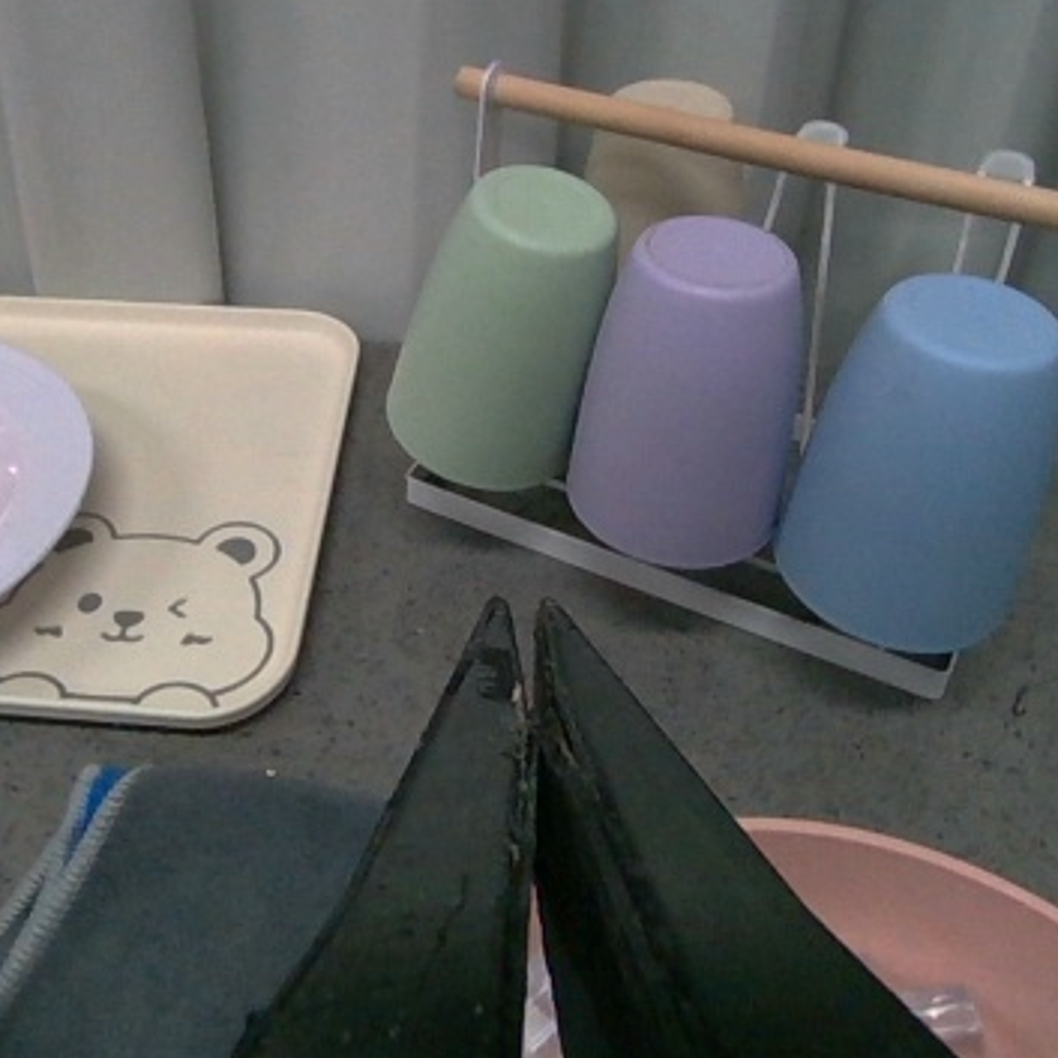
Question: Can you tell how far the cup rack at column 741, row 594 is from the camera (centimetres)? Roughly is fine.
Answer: About 46 cm

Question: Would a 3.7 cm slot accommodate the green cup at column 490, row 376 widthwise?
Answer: No

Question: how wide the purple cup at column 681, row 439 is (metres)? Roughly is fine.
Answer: About 0.07 m

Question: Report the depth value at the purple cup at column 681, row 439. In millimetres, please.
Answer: About 392 mm

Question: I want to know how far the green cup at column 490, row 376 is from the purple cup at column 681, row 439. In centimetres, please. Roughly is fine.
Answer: About 7 cm

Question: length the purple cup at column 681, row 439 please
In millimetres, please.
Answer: About 122 mm

